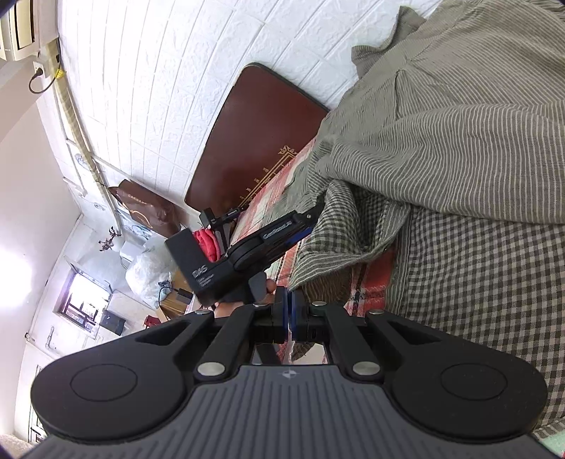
- Quick one: depth of point [450, 179] in centimetres? Number only.
= 16.7
- By what amount is point [261, 40] deeper than point [305, 16] in centimetres? Number only.
= 7.1
- In terms of distance to the camera, which is greater: point [135, 288] or point [381, 222]?
= point [135, 288]
- How far is point [261, 40] to point [381, 222] in centimetres? Number only.
= 48.8
- Let me know the depth of point [364, 309]. (Unit: centimetres) Number only.
= 21.8
- Depth reading at point [219, 212] in centimetres? Number only.
= 116.4
